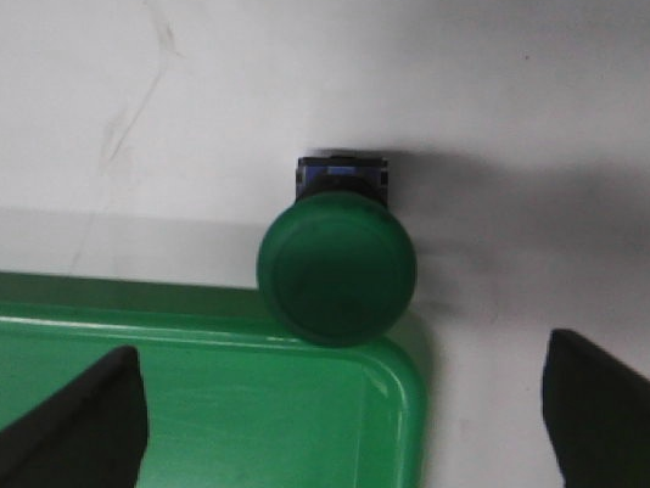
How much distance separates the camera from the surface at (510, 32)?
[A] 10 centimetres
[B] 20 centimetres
B

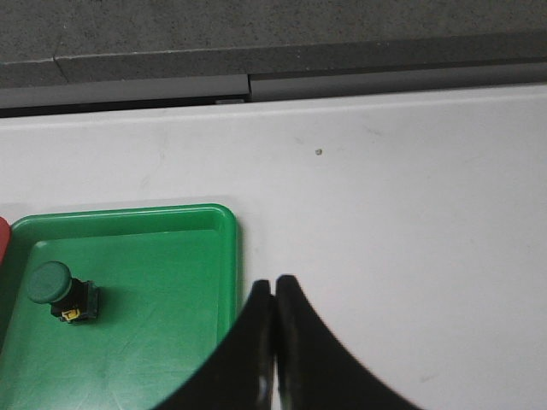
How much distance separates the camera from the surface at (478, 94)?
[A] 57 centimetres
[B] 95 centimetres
A

